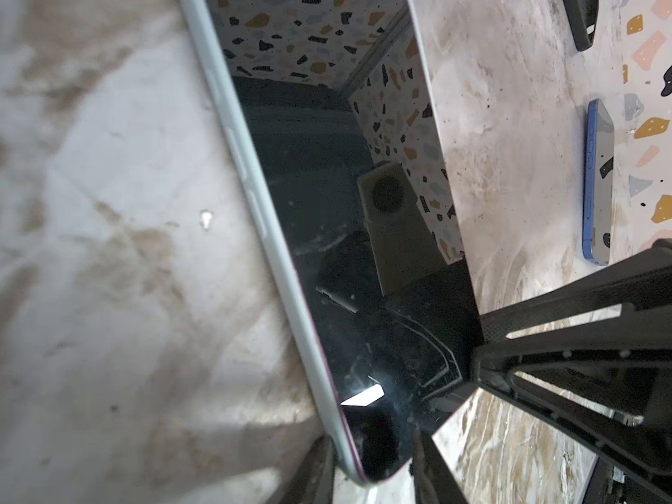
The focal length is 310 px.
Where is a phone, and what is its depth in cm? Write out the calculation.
Position in the image: (602, 136)
Opposite edges: (595, 263), (601, 102)
Size in the image = sqrt((601 - 595)**2 + (263 - 102)**2) = 161 px
Real size ~ 14.9 cm
Distance = focal length * real size / size in the image = 310 * 14.9 / 161 = 28.7 cm
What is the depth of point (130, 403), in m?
0.07
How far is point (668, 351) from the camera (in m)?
0.09
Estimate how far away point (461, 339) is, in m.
0.12
